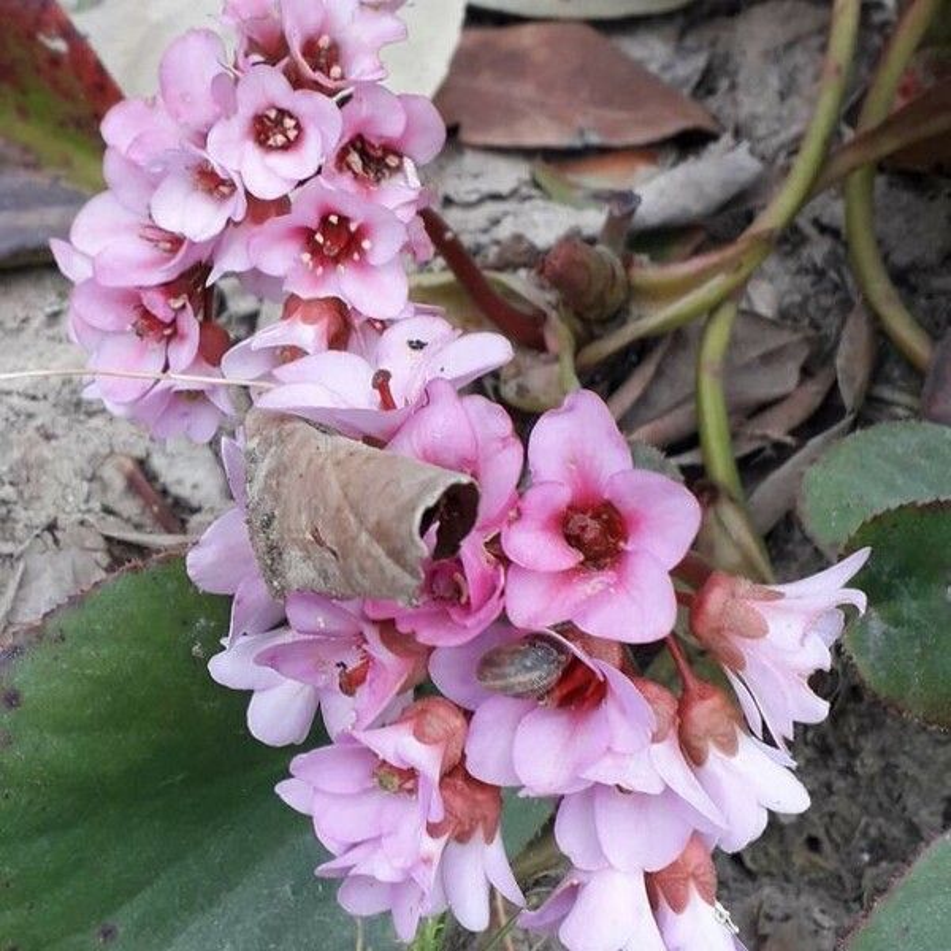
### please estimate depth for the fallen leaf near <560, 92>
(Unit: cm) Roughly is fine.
It's 36 cm away.

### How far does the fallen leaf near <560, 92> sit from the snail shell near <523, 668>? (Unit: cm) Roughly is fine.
17 cm or so.

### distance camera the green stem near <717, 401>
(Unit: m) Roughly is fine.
The depth is 0.31 m.

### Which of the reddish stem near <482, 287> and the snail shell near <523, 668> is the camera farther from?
I'd go with the reddish stem.

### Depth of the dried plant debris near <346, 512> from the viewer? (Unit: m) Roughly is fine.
The depth is 0.21 m.

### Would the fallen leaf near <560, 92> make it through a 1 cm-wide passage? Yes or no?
no

